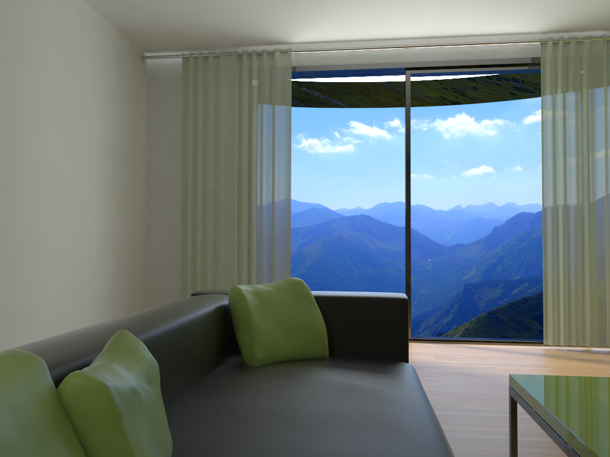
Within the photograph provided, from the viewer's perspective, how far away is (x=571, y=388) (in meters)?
1.87

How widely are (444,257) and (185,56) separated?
732cm

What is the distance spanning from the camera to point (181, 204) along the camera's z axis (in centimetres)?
478

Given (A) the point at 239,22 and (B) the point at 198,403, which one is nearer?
(B) the point at 198,403

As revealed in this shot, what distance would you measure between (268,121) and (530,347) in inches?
117

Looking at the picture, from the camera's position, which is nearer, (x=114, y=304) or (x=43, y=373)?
(x=43, y=373)

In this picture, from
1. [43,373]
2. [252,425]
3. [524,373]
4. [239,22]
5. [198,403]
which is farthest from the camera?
[239,22]

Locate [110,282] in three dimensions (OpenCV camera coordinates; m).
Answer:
(-1.57, 0.44, 4.27)

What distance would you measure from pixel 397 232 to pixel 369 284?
1.20 m

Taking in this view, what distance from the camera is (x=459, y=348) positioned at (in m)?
4.36

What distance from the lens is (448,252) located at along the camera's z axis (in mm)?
10614

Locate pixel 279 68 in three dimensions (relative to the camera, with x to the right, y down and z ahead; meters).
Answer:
(-0.23, -1.43, 4.70)

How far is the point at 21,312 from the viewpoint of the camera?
3.18m

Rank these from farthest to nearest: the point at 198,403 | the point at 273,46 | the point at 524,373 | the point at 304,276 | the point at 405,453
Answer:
1. the point at 304,276
2. the point at 273,46
3. the point at 524,373
4. the point at 198,403
5. the point at 405,453

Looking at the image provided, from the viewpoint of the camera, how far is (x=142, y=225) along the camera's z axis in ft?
16.0

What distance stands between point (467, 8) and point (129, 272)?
3.49m

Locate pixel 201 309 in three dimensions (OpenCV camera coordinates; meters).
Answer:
(-0.38, 0.29, 1.91)

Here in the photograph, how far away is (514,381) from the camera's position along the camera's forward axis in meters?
2.00

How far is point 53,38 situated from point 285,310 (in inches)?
102

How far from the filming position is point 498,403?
112 inches

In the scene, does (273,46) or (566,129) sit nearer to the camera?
(566,129)

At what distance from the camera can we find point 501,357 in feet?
13.1

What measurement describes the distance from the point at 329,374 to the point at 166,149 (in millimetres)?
3575
